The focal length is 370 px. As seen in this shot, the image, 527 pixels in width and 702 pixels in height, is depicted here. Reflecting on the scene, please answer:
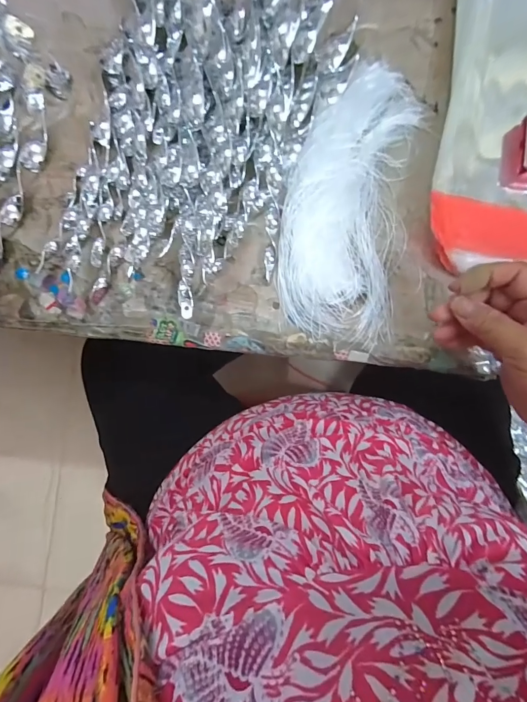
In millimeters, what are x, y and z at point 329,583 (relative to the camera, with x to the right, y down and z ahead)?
(34, 118, 188)

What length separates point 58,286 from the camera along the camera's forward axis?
366 mm

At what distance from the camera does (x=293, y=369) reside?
3.370ft

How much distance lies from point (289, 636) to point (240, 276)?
0.909 feet

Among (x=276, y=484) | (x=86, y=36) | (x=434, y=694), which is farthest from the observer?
(x=86, y=36)

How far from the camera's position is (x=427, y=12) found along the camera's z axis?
37.6 centimetres

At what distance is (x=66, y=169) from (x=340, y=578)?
0.433 metres

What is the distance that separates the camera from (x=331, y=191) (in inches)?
13.78

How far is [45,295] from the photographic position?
0.368 metres

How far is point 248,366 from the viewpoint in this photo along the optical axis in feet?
3.336

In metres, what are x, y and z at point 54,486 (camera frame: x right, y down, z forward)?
(-0.586, 0.379, 1.040)

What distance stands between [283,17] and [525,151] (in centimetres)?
24.0

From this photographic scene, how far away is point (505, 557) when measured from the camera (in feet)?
0.646

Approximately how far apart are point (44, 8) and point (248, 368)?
2.526 feet

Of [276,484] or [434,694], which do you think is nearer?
[434,694]

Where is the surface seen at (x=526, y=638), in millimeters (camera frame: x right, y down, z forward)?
(116, 127, 163)

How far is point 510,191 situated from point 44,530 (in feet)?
4.052

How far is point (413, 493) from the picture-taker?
25.8 cm

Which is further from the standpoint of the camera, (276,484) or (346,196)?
(346,196)

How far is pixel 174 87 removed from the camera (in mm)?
350

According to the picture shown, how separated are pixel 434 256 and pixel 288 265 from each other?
0.135 metres

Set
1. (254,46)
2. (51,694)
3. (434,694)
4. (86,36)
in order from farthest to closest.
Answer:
(86,36) → (254,46) → (51,694) → (434,694)

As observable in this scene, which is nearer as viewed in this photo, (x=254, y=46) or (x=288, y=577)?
(x=288, y=577)
